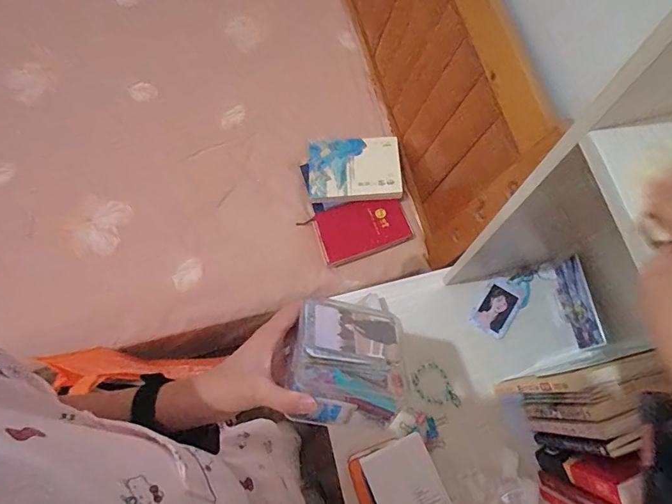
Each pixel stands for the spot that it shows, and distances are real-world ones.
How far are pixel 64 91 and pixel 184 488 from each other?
5.205 ft

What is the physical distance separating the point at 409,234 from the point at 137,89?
101.0 centimetres

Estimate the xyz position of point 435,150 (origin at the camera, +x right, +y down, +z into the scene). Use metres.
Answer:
(0.243, -0.245, 1.022)

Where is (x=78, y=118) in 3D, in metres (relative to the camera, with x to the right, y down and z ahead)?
(-0.879, -0.461, 1.521)

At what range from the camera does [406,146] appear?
3.666ft

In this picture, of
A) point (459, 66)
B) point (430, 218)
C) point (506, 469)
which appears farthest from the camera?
point (430, 218)

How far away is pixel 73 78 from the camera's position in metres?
1.439

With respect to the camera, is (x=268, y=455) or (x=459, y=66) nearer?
(x=268, y=455)

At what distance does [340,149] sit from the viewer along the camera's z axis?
1.139 m

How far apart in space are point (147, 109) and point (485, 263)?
1.239 meters

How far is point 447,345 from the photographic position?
0.741m

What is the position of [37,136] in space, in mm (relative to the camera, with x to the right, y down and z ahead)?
(-989, -384, 1480)

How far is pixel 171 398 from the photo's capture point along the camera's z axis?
0.384 metres

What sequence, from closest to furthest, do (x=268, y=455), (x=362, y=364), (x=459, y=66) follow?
(x=362, y=364)
(x=268, y=455)
(x=459, y=66)

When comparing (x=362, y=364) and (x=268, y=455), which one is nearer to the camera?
(x=362, y=364)

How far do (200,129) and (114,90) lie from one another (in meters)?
0.288

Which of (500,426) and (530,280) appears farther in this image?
(530,280)

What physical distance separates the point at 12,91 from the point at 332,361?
5.040 ft

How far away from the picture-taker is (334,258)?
3.555ft

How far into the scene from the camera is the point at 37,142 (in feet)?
4.892

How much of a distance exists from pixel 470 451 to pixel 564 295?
33.0cm

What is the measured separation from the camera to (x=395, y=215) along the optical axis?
1.077 m

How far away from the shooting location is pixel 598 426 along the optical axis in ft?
1.697
